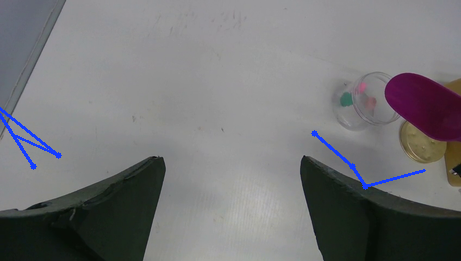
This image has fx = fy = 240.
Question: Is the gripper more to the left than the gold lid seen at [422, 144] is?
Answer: Yes

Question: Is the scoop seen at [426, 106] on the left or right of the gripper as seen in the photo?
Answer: Right, I think.

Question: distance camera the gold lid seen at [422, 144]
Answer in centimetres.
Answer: The gold lid seen at [422, 144] sits about 40.1 cm away.

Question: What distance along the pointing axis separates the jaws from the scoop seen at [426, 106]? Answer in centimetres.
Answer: 13.3 cm in the pointing direction.

